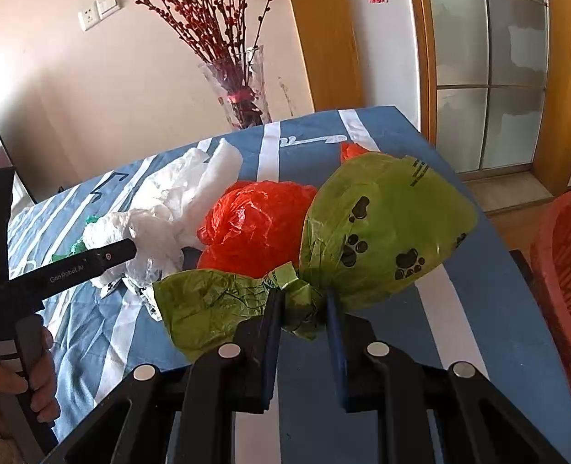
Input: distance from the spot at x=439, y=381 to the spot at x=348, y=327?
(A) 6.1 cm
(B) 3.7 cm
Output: B
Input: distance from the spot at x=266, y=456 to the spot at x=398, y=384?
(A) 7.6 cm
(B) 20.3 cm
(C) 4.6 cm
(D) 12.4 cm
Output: D
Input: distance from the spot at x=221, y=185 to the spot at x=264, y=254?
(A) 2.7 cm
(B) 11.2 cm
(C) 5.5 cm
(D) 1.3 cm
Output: B
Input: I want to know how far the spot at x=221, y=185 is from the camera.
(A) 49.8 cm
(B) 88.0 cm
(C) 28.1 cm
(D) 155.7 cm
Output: C
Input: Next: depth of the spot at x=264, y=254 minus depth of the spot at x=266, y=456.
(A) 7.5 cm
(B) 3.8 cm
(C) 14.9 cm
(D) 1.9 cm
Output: A
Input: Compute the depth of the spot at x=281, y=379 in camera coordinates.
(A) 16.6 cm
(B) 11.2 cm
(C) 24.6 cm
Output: A
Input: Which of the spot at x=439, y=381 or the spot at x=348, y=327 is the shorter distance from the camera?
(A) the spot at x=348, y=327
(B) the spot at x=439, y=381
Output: B
